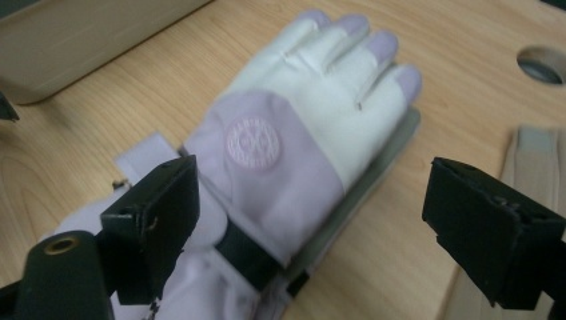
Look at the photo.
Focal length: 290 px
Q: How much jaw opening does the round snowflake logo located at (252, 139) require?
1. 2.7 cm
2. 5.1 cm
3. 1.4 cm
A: 1. 2.7 cm
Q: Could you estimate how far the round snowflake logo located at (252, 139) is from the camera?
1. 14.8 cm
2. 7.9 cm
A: 1. 14.8 cm
